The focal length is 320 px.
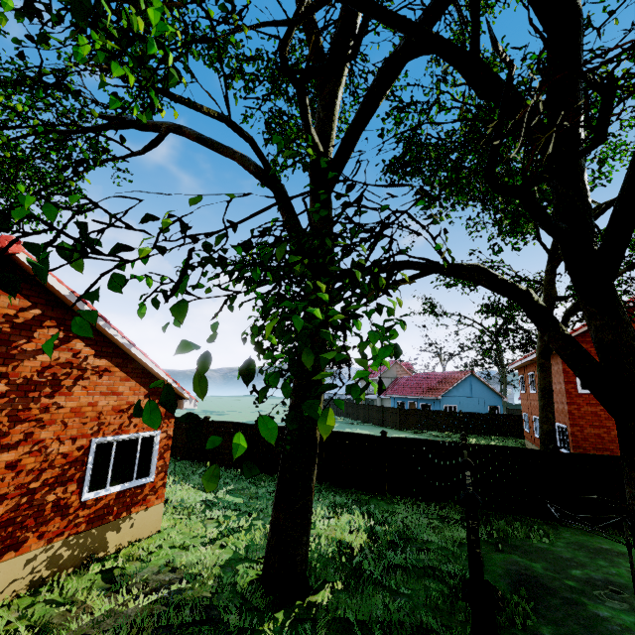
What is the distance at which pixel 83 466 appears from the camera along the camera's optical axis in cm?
764

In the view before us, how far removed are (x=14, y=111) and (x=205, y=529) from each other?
546 inches

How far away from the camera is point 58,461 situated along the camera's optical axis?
7.16 metres

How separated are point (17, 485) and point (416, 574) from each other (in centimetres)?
901

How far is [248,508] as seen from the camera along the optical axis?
37.4 ft

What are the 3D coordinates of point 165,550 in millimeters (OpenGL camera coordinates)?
(-4014, -6132, -8367)

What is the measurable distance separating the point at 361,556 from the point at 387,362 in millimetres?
8454

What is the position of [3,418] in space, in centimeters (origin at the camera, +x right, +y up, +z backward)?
(-627, -201, -634)

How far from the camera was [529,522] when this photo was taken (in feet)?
34.4

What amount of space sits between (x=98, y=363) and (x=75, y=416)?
4.27ft

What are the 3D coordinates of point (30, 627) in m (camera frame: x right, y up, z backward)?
(-5.08, -5.49, -5.62)

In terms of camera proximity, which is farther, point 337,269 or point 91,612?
point 91,612

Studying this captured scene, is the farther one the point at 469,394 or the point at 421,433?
the point at 469,394

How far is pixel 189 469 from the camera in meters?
16.0

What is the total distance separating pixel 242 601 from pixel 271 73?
649 inches

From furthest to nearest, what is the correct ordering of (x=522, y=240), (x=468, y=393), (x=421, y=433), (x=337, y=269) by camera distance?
(x=468, y=393), (x=421, y=433), (x=522, y=240), (x=337, y=269)

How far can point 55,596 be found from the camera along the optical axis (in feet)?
21.1

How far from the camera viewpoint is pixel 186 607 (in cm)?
602

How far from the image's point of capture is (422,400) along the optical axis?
39.8 meters

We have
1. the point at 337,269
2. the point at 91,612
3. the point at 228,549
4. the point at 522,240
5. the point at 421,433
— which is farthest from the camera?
the point at 421,433

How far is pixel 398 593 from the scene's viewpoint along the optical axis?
22.9 ft

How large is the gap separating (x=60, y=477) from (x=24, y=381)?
92.7 inches

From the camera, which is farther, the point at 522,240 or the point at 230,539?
the point at 522,240
